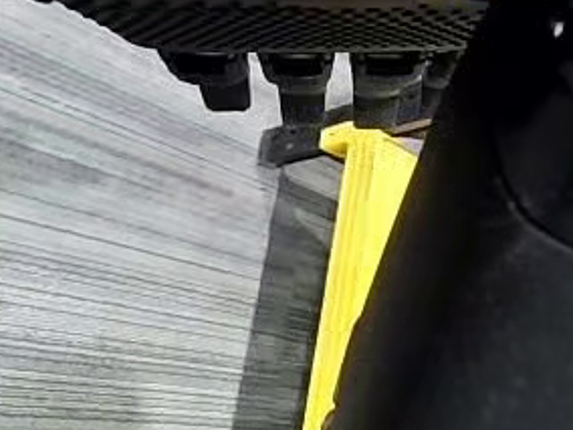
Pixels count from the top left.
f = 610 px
camera proximity the point at <406, 336> vs the point at <208, 75>: the point at <406, 336>
camera depth of the point at <194, 305>: 72.3 centimetres
distance camera to the point at <233, 85>: 15.3 centimetres
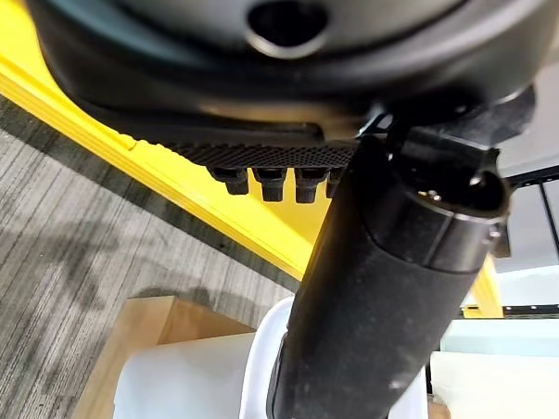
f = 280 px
camera proximity the point at <20, 376> vs the point at <278, 155>: the point at <278, 155>
camera depth of the point at <27, 340>: 45.9 centimetres
distance camera to the point at <342, 390>: 7.9 centimetres
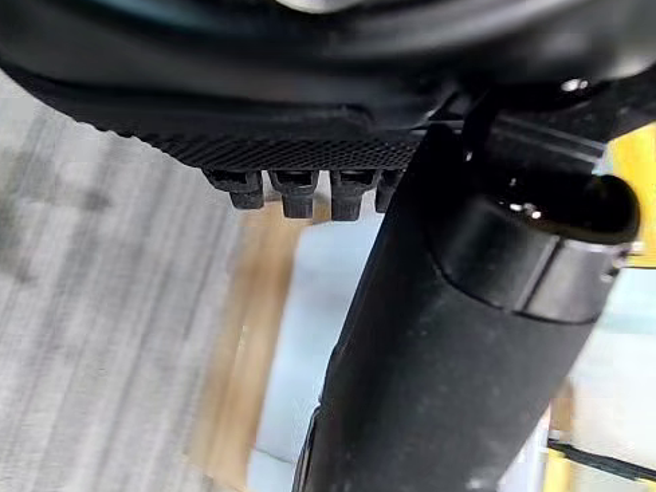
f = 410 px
camera proximity the point at <526, 330> vs the point at <271, 317>: the point at <526, 330>
camera depth of the point at <416, 413>: 7.1 centimetres
distance camera to the point at <439, 50>: 4.9 centimetres
